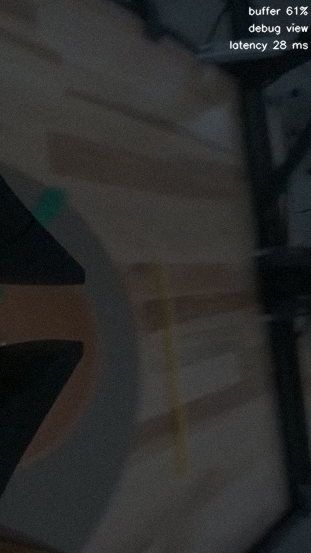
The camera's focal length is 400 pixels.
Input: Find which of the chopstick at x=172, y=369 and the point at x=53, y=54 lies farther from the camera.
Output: The chopstick at x=172, y=369.
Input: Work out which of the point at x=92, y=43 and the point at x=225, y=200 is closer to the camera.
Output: The point at x=92, y=43.
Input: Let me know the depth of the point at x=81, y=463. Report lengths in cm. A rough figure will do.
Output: About 36 cm.
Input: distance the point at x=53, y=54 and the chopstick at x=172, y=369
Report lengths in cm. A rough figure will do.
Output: About 36 cm.
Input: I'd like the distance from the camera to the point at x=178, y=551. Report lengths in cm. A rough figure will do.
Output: About 44 cm.
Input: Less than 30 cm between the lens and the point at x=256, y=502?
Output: No.
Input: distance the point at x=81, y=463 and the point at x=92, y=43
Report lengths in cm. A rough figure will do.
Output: About 43 cm.
